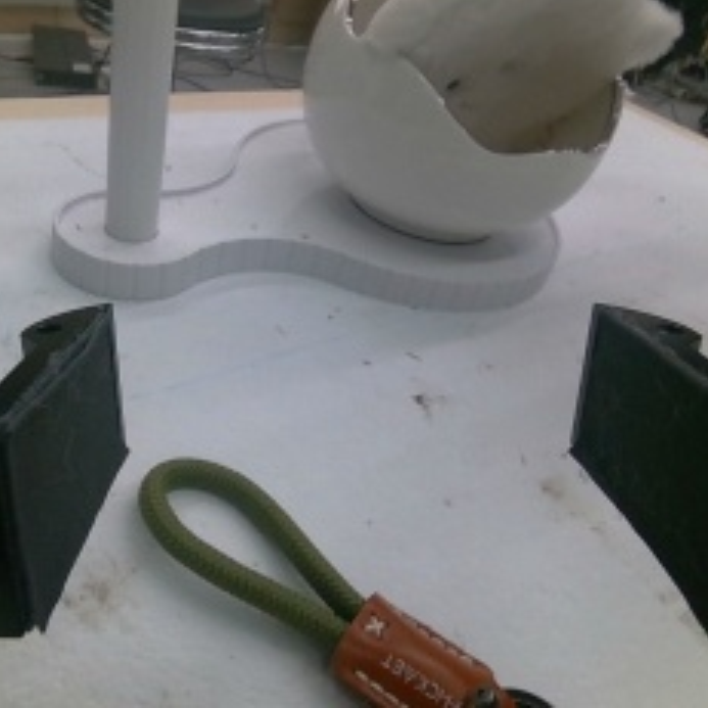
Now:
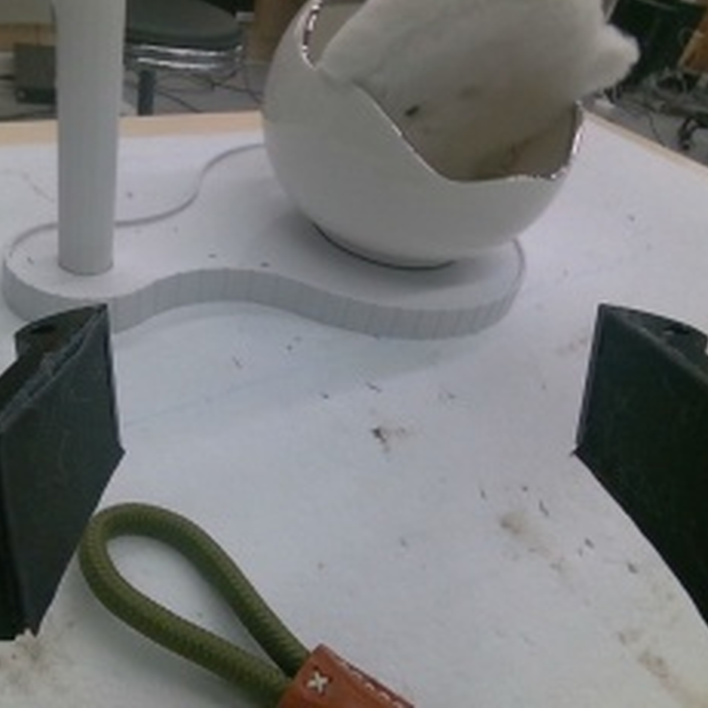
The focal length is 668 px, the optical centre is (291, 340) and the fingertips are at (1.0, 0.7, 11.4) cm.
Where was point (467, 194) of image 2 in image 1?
[507, 167]
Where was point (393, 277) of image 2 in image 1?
[430, 251]
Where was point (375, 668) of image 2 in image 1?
[427, 617]
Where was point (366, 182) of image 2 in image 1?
[408, 154]
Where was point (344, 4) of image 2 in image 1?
out of view
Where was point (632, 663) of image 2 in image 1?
[673, 622]
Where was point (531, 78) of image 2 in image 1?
[573, 52]
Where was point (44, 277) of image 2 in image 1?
[93, 243]
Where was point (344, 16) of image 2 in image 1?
out of view
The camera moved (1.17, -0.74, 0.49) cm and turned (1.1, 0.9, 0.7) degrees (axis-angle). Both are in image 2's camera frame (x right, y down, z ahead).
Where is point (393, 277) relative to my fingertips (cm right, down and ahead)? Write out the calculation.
In image 1: (430, 251)
Lens distortion: small
Corrected for the turn = (430, 251) rotated by (-1.1, -0.9, -0.7) degrees = (418, 263)
Parallax in x = 418 - 393 = 25 px
Pixels from centre = 418 - 291 = 127 px
Depth = (focal length · move right - pixels from centre · move ahead) / parallax = (668 · 1.17 - 127 · 0.49) / 25 = (781.56 - 62.23) / 25 = 719.33 / 25 = 28.8 cm
Right of the camera = (x - centre x) · depth / focal length = (393 - 291) · 28.8 / 668 = 4.4 cm
Down from the camera = (y - centre y) · depth / focal length = (277 - 340) · 28.8 / 668 = -2.7 cm
From the fingertips = (right, down, depth) - fingertips = (4.4, -2.7, 28.8) - (1.0, 0.7, 11.4) = (3.4, -3.4, 17.4) cm
Between the fingers? no
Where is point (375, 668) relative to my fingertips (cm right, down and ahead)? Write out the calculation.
In image 1: (427, 617)
Lens distortion: small
Corrected for the turn = (427, 617) rotated by (-1.1, -0.9, -0.7) degrees = (421, 630)
Parallax in x = 421 - 375 = 46 px
Pixels from centre = 421 - 291 = 130 px
Depth = (focal length · move right - pixels from centre · move ahead) / parallax = (668 · 1.17 - 130 · 0.49) / 46 = (781.56 - 63.7) / 46 = 717.86 / 46 = 15.6 cm
Right of the camera = (x - centre x) · depth / focal length = (375 - 291) · 15.6 / 668 = 2.0 cm
Down from the camera = (y - centre y) · depth / focal length = (668 - 340) · 15.6 / 668 = 7.7 cm
From the fingertips = (right, down, depth) - fingertips = (2.0, 7.7, 15.6) - (1.0, 0.7, 11.4) = (1.0, 7.0, 4.2) cm
Between the fingers? no
